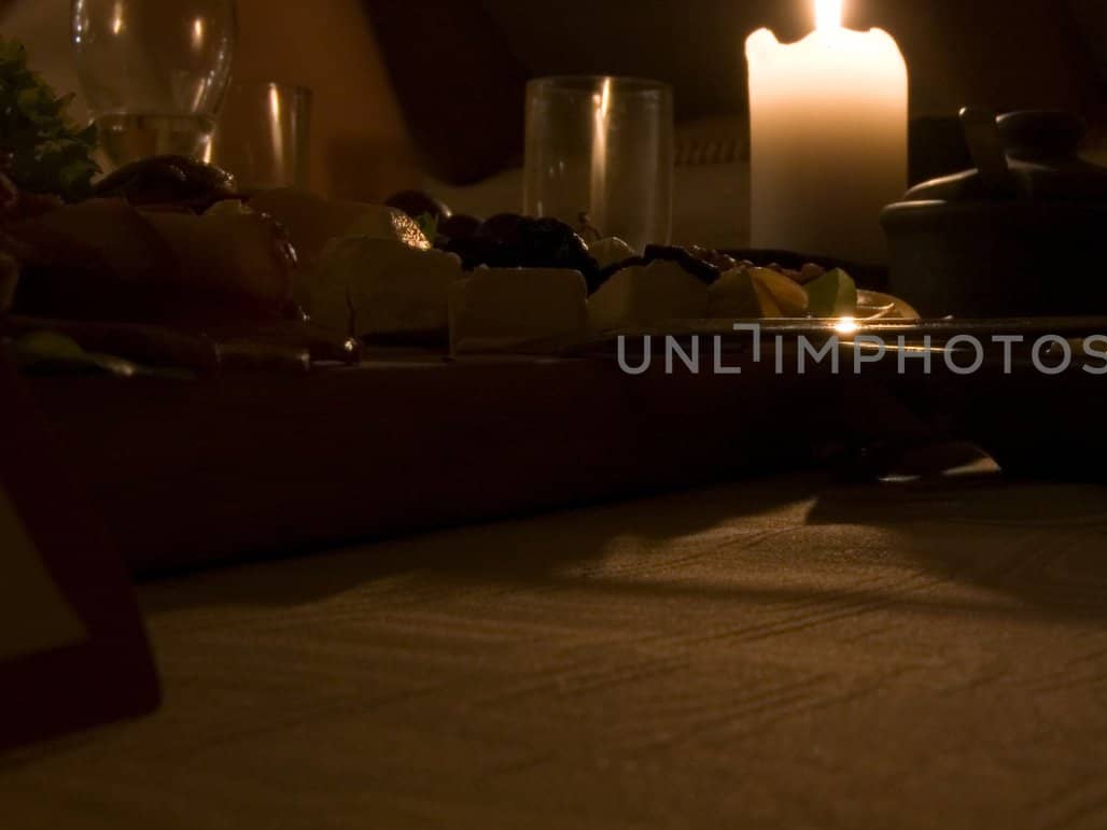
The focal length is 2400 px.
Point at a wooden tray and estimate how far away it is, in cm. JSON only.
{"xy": [407, 447], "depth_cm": 60.5}
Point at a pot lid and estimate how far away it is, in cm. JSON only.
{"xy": [1041, 169], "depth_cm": 76.5}
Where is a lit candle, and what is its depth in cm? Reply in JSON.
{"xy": [826, 134], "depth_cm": 98.4}
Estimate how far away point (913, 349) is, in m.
0.658
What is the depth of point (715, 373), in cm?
69.7
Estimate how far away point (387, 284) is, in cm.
69.2
